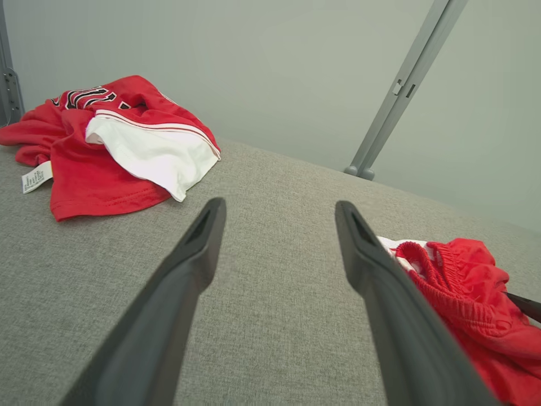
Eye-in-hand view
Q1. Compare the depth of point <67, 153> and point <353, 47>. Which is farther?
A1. point <353, 47>

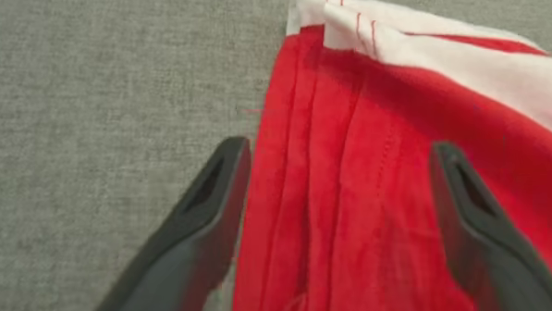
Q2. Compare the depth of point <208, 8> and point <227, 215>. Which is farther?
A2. point <208, 8>

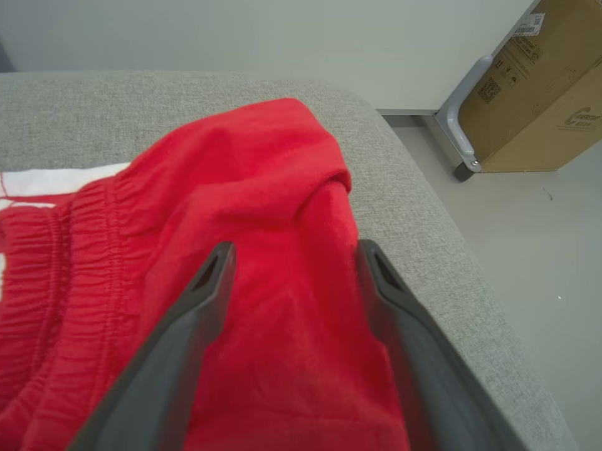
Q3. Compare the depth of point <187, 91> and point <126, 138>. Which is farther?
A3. point <187, 91>

